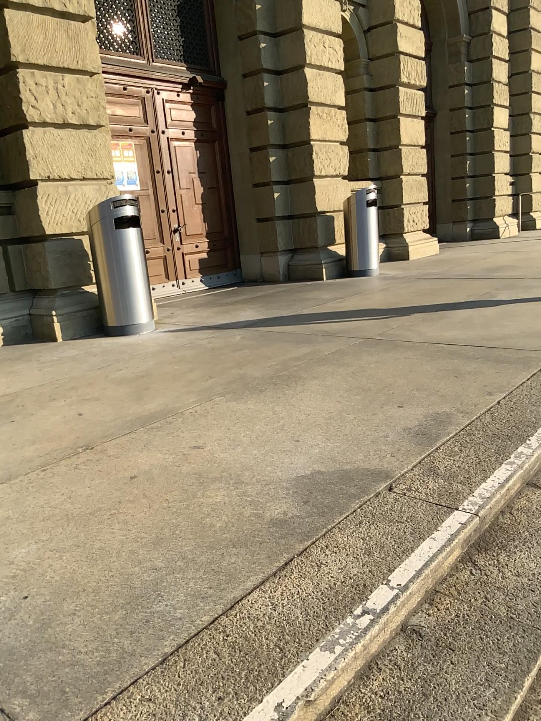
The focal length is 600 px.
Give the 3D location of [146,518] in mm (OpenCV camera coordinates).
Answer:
(-426, 575, 2078)

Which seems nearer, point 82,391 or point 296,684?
point 296,684

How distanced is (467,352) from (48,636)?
302 centimetres

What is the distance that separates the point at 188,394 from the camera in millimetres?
3461

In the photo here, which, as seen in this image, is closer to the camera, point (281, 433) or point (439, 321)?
point (281, 433)

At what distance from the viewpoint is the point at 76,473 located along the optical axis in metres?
2.50

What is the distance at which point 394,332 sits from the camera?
4.49 metres

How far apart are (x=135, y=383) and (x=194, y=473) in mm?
1481

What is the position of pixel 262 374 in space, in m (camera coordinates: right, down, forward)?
(-0.04, 0.14, 3.72)

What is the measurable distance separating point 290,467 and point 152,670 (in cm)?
113

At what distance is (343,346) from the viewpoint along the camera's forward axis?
14.0ft

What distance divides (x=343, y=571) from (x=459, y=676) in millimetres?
377

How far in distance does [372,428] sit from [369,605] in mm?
1231

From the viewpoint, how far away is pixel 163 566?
178cm

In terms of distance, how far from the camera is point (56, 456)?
2703 millimetres

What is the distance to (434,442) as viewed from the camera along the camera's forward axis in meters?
2.51

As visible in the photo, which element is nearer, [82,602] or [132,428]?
[82,602]

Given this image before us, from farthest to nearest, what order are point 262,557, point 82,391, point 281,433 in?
point 82,391 → point 281,433 → point 262,557

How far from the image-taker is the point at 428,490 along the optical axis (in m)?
2.10

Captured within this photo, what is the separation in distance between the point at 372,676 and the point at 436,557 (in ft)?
1.34

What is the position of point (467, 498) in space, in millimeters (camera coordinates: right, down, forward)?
(668, 491, 2014)

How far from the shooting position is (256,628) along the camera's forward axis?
4.84 feet

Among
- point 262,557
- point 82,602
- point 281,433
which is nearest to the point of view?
point 82,602
